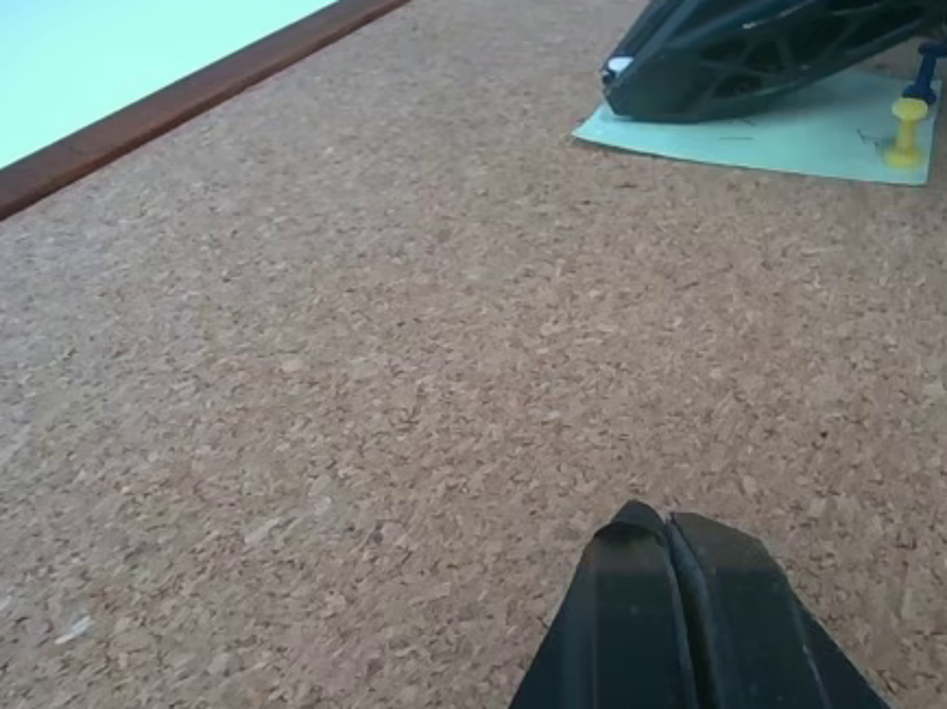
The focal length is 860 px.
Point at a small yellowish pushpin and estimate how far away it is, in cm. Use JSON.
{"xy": [902, 155], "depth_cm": 17.9}
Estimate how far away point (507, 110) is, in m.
0.21
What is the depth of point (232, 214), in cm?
18.0
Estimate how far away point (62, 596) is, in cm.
11.3
